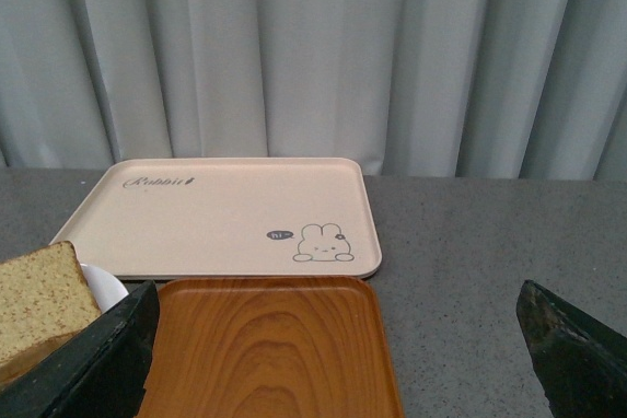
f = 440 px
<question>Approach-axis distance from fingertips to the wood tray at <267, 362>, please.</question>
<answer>17.2cm</answer>
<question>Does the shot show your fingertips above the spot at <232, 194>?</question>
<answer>No</answer>
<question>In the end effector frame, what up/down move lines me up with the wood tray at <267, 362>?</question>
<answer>Down 24.1cm</answer>
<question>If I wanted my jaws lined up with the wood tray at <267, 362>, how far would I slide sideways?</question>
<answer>Left 3.1cm</answer>
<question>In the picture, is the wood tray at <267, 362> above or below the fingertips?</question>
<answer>Below</answer>
